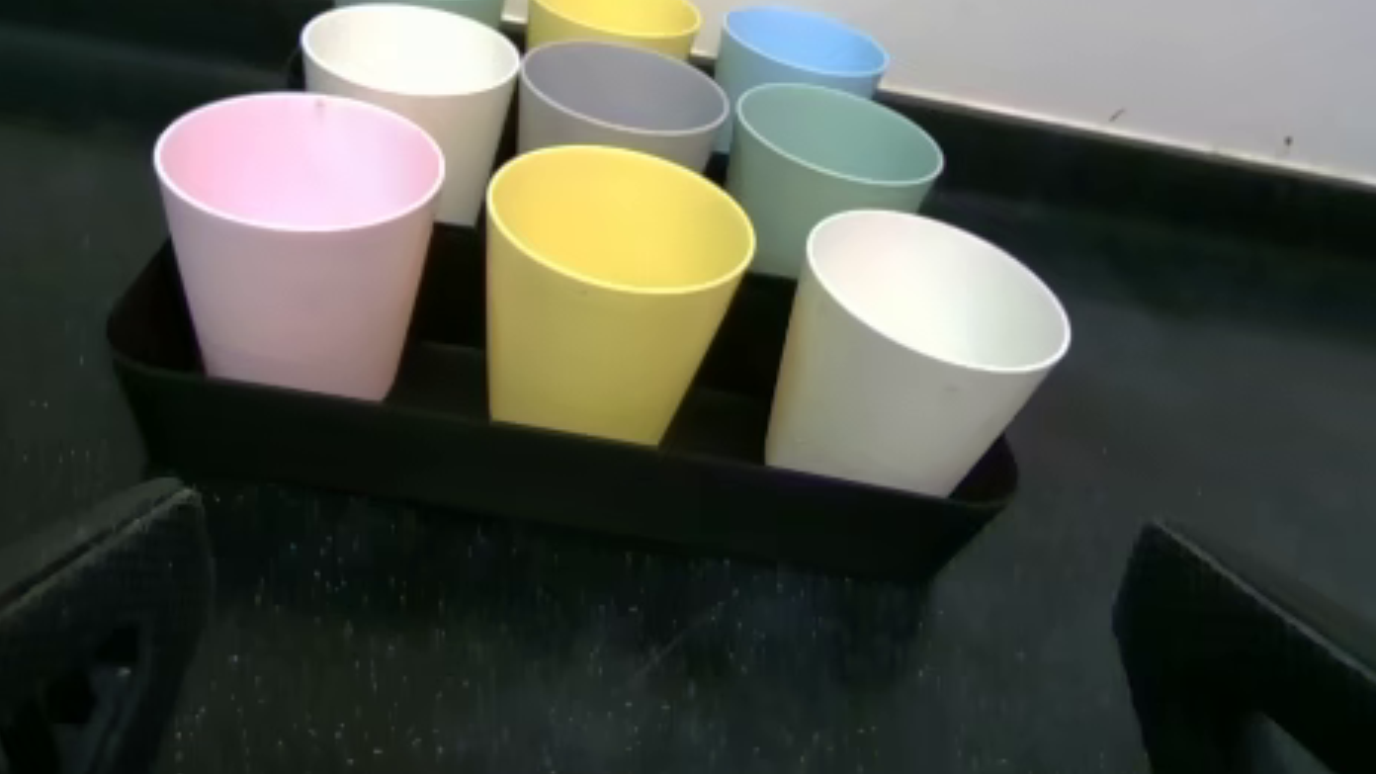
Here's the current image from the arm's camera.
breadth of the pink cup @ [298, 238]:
7cm
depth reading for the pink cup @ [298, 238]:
24cm
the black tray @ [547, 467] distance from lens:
27cm
